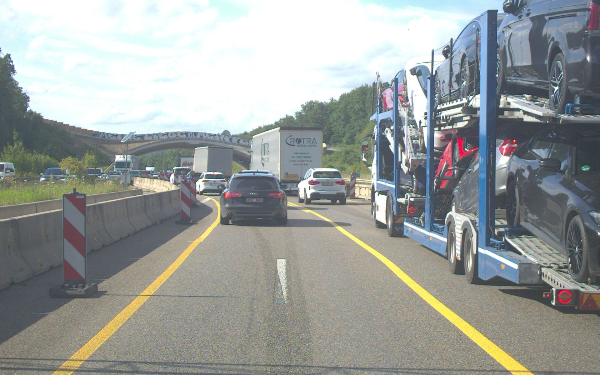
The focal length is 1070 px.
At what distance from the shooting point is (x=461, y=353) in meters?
8.98

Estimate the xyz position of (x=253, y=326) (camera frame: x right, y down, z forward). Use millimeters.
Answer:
(-435, 1387, 10488)

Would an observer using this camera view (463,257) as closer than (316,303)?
No

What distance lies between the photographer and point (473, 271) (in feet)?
50.3

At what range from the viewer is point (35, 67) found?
41.5ft

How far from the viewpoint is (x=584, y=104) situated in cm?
1057

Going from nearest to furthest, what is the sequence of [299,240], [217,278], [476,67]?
[217,278] → [476,67] → [299,240]

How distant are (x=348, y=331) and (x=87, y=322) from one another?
2608 millimetres

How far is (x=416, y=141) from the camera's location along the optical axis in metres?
22.6

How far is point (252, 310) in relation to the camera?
11545 mm

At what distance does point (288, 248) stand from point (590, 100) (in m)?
10.6

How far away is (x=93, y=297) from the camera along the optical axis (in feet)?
41.8

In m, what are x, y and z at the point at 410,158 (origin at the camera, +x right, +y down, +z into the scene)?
(2.43, -0.54, 23.17)

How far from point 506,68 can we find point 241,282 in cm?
456

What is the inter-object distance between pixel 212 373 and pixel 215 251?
1186cm

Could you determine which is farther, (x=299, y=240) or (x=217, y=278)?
(x=299, y=240)

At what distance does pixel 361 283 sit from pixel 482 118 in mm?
2930

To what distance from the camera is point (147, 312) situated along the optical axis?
37.3 ft

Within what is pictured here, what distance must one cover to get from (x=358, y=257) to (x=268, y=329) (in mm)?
8514

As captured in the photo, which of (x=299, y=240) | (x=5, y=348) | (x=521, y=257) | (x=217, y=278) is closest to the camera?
(x=5, y=348)

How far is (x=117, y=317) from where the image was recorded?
1098 centimetres

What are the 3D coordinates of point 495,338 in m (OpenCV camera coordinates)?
(1.81, 1.41, 9.79)

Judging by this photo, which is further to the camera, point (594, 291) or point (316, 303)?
point (316, 303)
